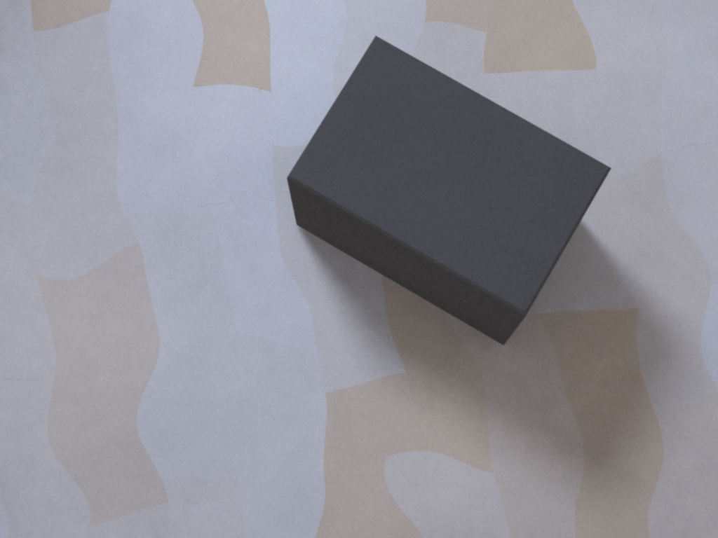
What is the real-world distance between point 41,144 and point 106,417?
0.295 feet

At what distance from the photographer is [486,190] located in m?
0.368

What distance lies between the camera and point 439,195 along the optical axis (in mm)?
367

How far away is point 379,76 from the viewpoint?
1.227 feet

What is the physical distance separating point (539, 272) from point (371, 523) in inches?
3.90

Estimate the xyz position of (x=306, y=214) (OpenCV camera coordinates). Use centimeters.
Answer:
(-1.5, -1.6, 40.0)

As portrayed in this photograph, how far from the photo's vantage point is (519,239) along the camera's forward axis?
365 mm

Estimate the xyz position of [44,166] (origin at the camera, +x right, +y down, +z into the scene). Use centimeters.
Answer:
(-10.0, -3.3, 43.0)

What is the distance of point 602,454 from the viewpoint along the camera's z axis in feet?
1.354

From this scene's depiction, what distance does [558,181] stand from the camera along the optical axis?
368 mm

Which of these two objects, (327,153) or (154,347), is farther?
(154,347)

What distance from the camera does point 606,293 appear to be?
0.422 meters

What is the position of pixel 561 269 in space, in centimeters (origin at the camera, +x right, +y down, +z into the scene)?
(6.3, 0.0, 42.4)

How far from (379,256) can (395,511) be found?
78 millimetres

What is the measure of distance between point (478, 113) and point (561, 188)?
0.101ft

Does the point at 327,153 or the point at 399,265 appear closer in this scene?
the point at 327,153

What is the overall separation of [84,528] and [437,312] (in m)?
0.126

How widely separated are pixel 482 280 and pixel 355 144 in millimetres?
51

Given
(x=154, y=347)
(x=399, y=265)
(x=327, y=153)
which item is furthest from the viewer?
(x=154, y=347)

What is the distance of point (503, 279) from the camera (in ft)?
1.191

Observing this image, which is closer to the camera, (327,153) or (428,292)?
(327,153)

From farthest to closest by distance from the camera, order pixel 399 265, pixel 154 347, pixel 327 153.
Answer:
pixel 154 347 > pixel 399 265 > pixel 327 153

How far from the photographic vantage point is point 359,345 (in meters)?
0.419
